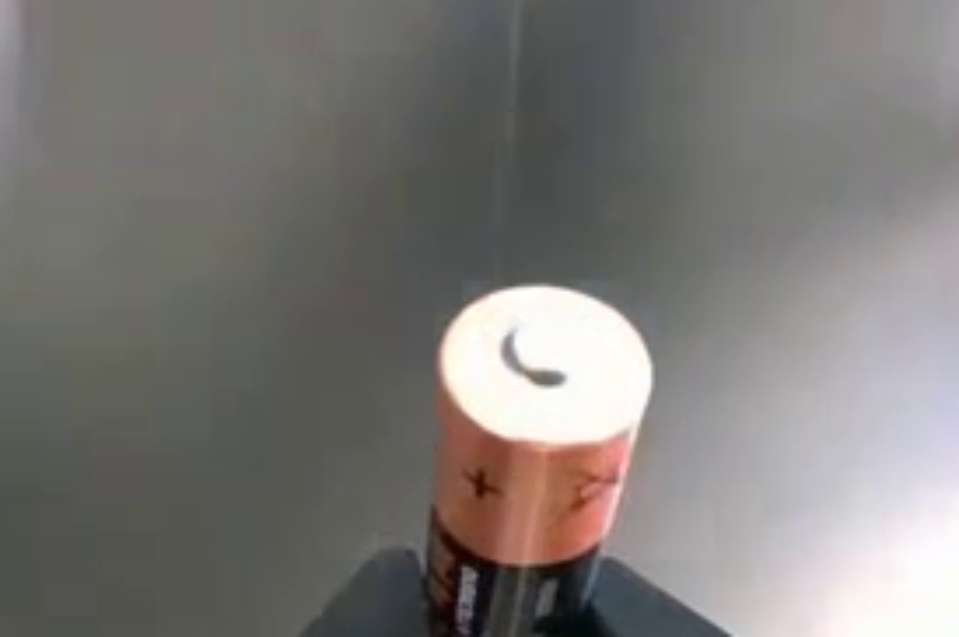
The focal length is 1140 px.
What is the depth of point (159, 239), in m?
0.195
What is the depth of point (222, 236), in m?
0.200
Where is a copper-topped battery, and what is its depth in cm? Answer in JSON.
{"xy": [544, 358], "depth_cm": 7.3}
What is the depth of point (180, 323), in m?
0.197
